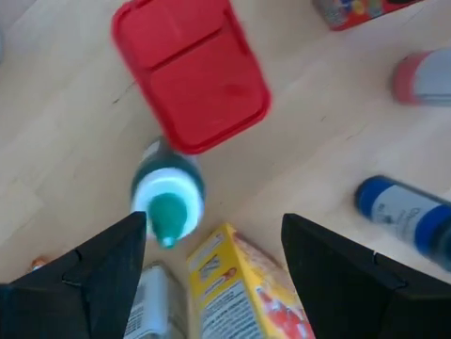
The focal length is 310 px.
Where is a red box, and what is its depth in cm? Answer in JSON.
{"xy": [178, 37], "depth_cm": 11.6}
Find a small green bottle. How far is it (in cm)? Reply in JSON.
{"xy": [168, 186], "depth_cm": 11.5}
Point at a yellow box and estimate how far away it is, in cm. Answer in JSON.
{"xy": [243, 293], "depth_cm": 15.4}
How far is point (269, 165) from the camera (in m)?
0.217
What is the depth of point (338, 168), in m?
0.220
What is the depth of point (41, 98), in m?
0.198
